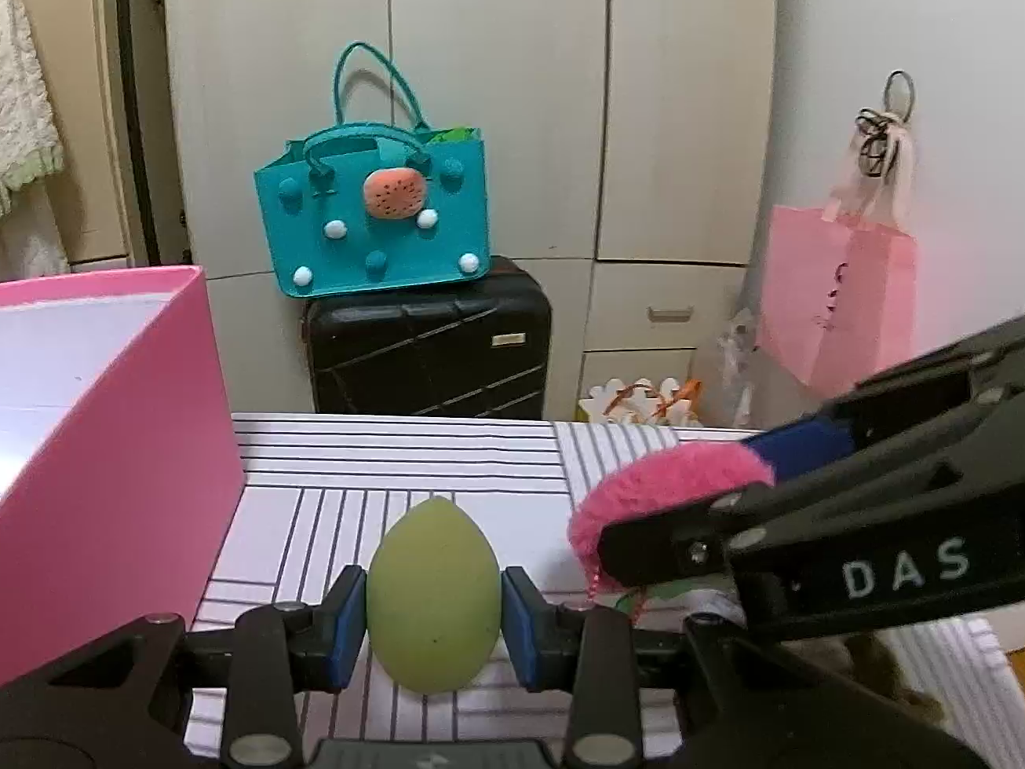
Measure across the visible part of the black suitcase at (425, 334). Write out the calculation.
True size ≈ 34.0 cm
Opposite edges: (303, 331), (550, 339)
Size in the image = √((550 - 303)² + (339 - 331)²) = 247 px
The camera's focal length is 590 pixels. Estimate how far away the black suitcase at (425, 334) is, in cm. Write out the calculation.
Distance = focal length × true size / size in the image = 590 × 34.0 / 247 = 81.2 cm
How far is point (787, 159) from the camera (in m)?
0.821
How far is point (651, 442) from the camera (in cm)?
29.7
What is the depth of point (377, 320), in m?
0.753
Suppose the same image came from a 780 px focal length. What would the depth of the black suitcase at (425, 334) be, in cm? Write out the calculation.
Distance = focal length × true size / size in the image = 780 × 34.0 / 247 = 107.4 cm
